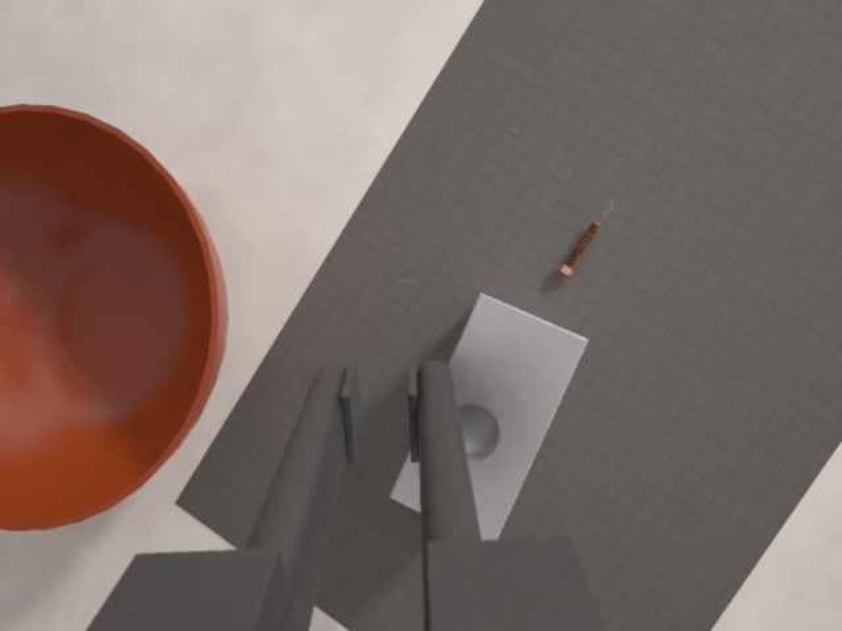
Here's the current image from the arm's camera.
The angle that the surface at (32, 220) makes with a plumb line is 43°.
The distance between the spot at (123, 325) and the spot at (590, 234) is 263 mm.
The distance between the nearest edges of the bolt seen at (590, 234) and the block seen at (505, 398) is 29 mm.
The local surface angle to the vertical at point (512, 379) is 90°.
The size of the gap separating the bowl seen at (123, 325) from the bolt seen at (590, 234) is 162 mm.
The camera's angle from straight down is 6°.
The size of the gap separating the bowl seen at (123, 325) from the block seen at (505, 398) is 89 mm.
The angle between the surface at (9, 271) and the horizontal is 41°.
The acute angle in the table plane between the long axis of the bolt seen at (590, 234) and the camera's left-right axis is 57°.
